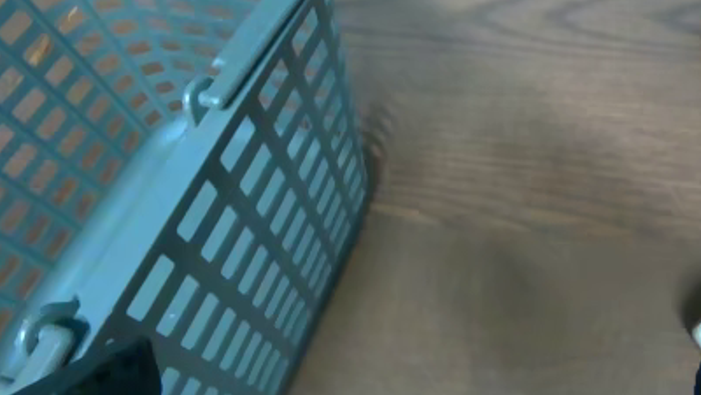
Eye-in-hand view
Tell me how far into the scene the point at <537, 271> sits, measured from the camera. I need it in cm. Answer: 44
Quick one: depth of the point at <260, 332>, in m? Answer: 0.35
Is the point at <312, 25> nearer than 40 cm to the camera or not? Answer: Yes.
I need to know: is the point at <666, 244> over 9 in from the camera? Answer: Yes.
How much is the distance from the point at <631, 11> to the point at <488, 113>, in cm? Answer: 19
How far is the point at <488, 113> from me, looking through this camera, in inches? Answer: 21
